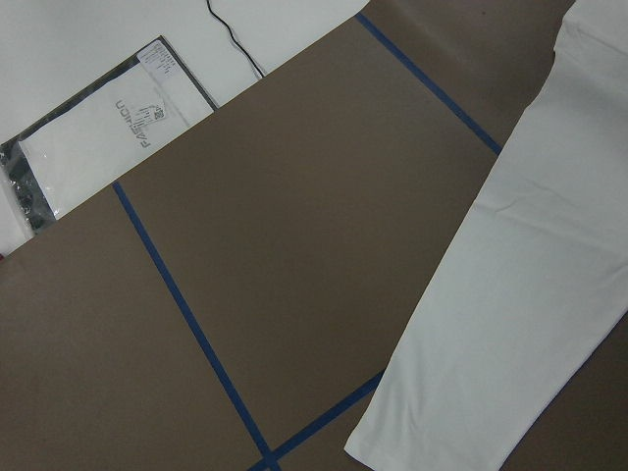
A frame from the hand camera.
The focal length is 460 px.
<question>Work out whether pixel (523, 23) or pixel (207, 90) is the more distant one.</question>
<answer>pixel (207, 90)</answer>
<question>Range to pixel (239, 301) in centimeters? Leave out the unit.</question>
<answer>52.3</answer>
<question>Could you estimate how far pixel (579, 451) is from the camera in centimeters? Leave out the unit.</question>
<answer>41.8</answer>
<question>What's the range from the camera to pixel (357, 301) in centimeters? Leave out the unit.</question>
<answer>49.9</answer>
<question>Is pixel (576, 26) at a shallower depth than pixel (318, 373)?</question>
<answer>No</answer>
